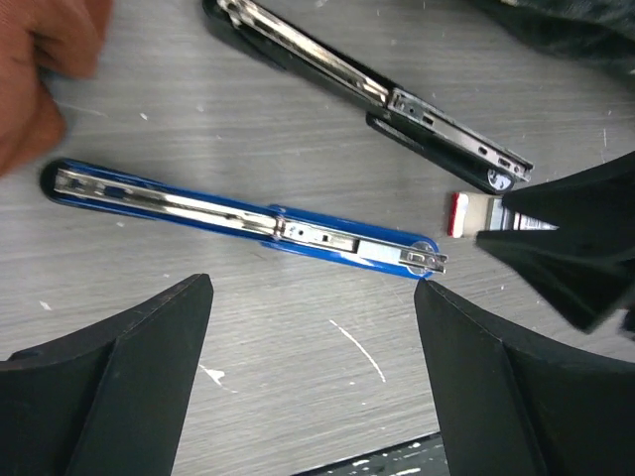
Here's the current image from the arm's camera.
* **the brown cloth near (56, 35) offset left or right of the jaws:** Left by 12cm.
* **the brown cloth near (56, 35) forward separation from the fingertips along the tool axis:** 10cm.
